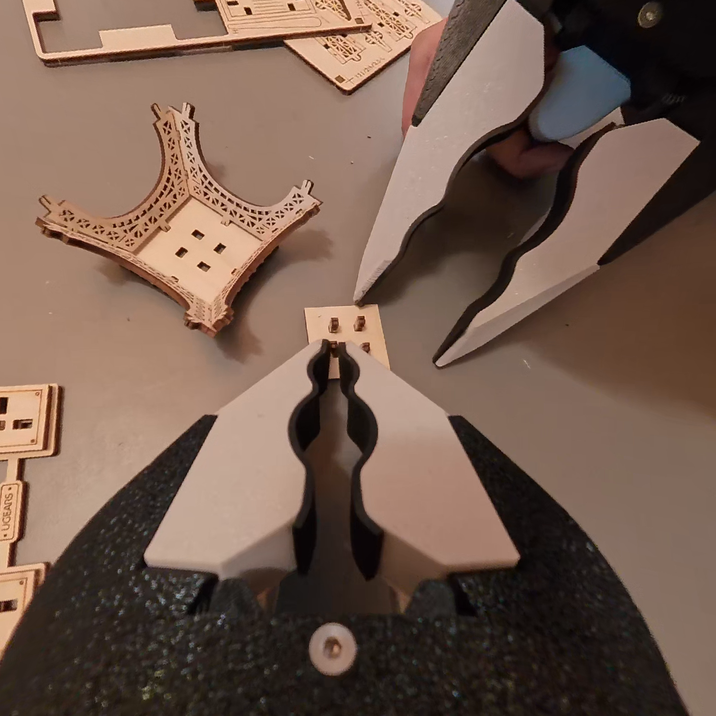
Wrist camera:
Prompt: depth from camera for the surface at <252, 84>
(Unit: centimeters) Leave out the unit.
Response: 20.0

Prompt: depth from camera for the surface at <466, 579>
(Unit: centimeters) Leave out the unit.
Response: 6.1

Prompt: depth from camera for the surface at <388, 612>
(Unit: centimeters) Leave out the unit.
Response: 13.0

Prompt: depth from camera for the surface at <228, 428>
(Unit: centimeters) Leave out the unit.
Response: 9.0

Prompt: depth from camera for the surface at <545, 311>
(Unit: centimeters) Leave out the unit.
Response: 19.1

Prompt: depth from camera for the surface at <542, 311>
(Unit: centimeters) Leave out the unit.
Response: 19.0

